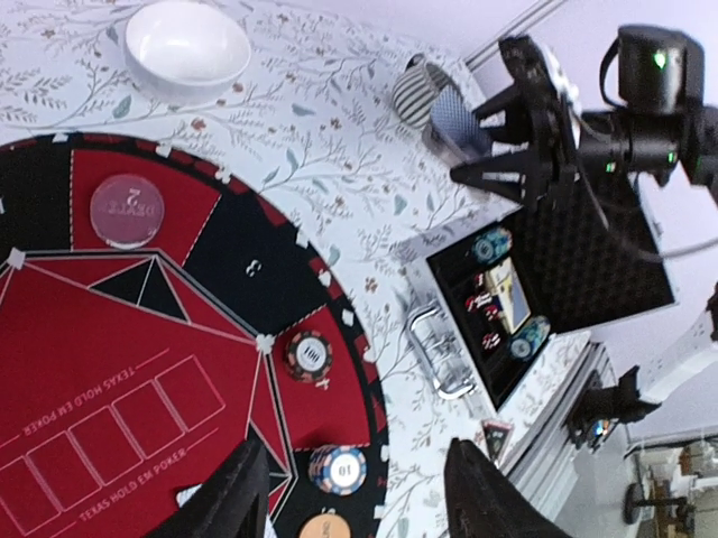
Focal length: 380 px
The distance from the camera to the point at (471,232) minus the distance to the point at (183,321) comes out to 20.9 cm.
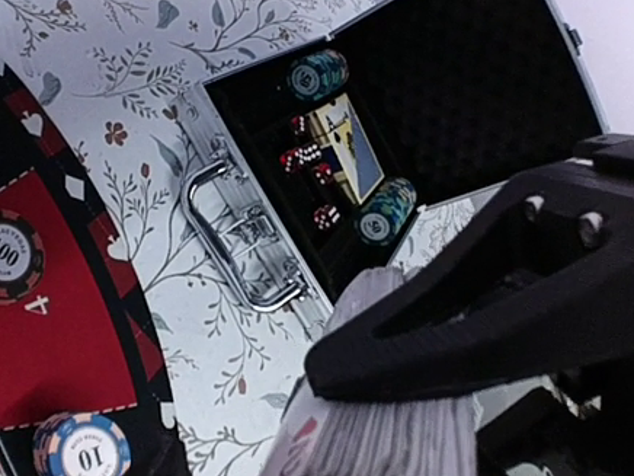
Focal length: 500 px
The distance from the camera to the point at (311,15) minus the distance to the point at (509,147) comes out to 8.6 cm.
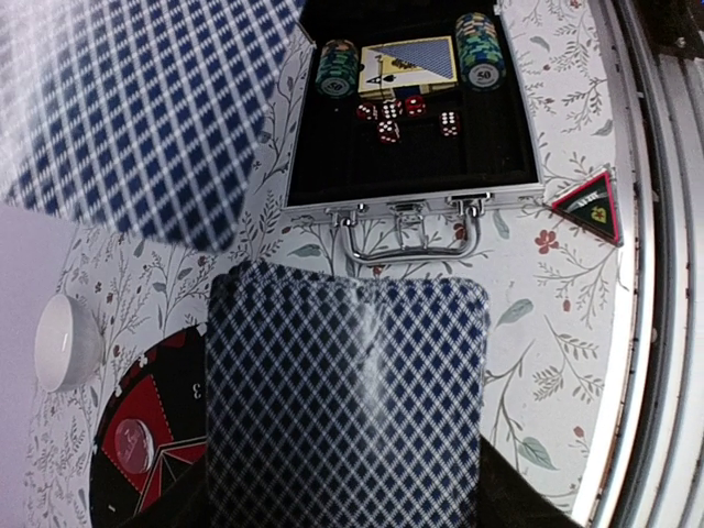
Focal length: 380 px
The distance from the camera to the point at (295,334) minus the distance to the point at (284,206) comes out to -22.8 cm.
